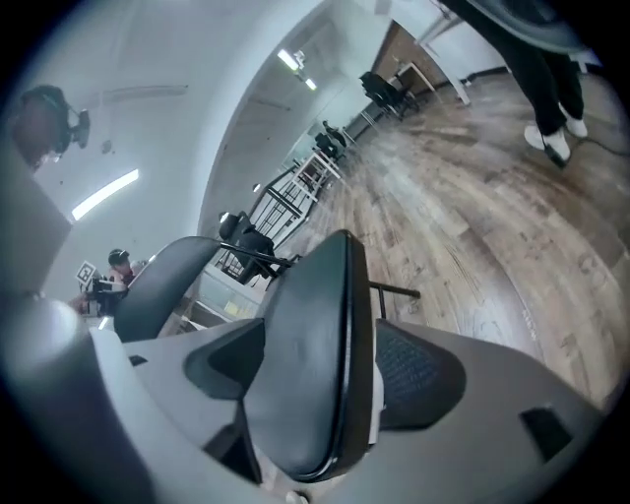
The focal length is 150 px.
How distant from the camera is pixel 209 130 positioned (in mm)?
1976

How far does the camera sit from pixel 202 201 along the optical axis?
318.0 centimetres

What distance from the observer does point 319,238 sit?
5.511ft

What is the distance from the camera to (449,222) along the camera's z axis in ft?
1.671

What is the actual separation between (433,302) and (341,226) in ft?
3.526

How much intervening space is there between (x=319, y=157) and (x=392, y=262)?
2880 mm

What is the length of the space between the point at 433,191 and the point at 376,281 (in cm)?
60.6

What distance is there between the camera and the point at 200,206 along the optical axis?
3299 mm

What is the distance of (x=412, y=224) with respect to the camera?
686 mm

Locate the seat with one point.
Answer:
[315,326]

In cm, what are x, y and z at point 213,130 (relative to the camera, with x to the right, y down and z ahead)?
(-192.4, -223.0, 198.3)

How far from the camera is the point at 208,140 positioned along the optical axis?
83.26 inches

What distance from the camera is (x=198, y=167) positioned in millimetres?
2532

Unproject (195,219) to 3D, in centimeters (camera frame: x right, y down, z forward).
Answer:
(-358.1, -91.0, 364.1)

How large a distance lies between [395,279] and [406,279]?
2.05 inches
